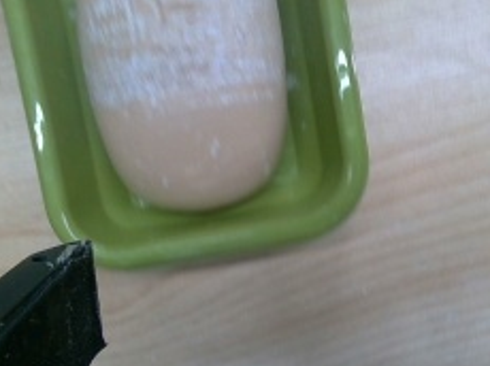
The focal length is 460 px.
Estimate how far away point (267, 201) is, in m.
0.15
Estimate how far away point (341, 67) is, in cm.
12.3
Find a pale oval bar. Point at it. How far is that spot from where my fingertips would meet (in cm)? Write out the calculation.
Where the fingertips would meet: pixel (304, 279), depth ≈ 11.2 cm
Pale oval bar: pixel (184, 107), depth ≈ 12.6 cm
Ahead = object depth - fingertip depth = 12.6 - 11.2 = 1.4 cm
Right of the fingertips ≈ -3.1 cm
Down from the fingertips ≈ -4.7 cm
Distance = sqrt(ahead^2 + right^2 + down^2) = sqrt(1.4^2 + (-3.1)^2 + (-4.7)^2) = 5.8 cm
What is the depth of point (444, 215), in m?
0.17
